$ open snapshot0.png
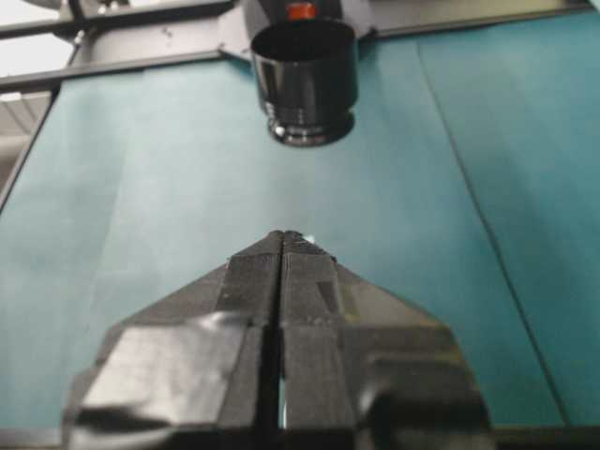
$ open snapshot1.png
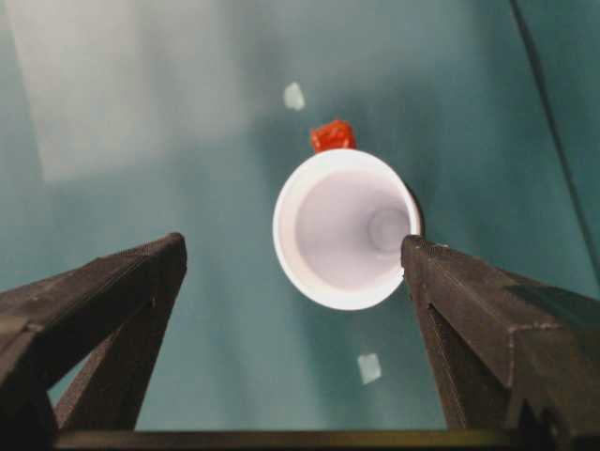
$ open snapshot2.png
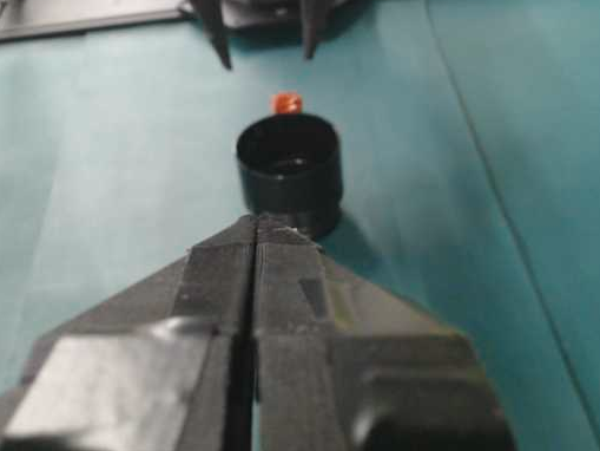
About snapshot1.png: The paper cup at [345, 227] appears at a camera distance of 35.6 centimetres.
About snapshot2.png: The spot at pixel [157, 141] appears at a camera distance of 63.4 centimetres.
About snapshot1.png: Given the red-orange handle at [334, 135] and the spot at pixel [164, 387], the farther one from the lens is the spot at pixel [164, 387].
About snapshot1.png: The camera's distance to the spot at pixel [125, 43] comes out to 41.3 centimetres.
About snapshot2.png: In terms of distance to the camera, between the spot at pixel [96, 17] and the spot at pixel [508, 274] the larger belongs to the spot at pixel [96, 17].
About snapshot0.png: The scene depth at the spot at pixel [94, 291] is 49.9 centimetres.
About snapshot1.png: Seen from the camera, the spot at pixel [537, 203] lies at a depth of 37.1 centimetres.
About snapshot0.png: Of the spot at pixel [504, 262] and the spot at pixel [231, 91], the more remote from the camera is the spot at pixel [231, 91].
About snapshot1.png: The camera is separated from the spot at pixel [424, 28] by 38.5 centimetres.
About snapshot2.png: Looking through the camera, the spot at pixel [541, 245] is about 49.6 centimetres away.
